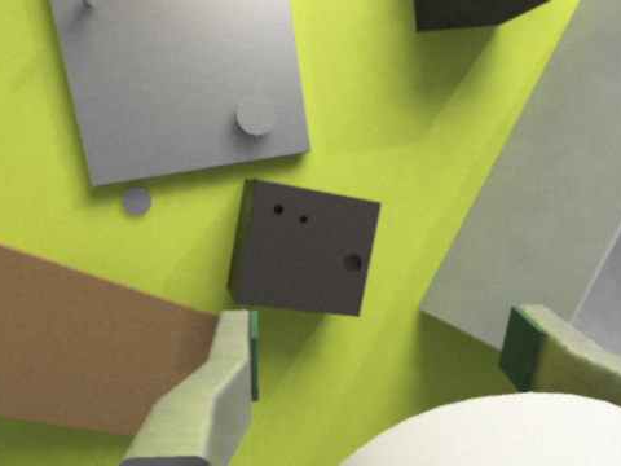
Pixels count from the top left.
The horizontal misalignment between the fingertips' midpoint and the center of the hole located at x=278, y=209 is 1.3 in.
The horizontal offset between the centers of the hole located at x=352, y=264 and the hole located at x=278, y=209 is 2.4 in.
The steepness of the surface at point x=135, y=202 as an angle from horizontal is 0°.
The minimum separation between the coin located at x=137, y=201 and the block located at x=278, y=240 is 2.3 in.
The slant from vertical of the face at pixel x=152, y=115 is 90°.
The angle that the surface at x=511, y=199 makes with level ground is 90°.
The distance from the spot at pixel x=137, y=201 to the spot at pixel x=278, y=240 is 3.9 in.
